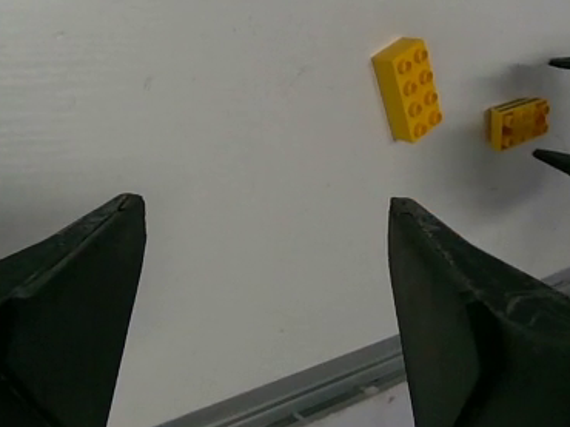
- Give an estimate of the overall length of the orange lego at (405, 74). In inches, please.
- My estimate is 3 in.
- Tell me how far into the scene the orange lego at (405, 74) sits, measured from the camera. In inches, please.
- Approximately 16 in.
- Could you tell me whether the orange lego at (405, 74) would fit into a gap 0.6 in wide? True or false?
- False
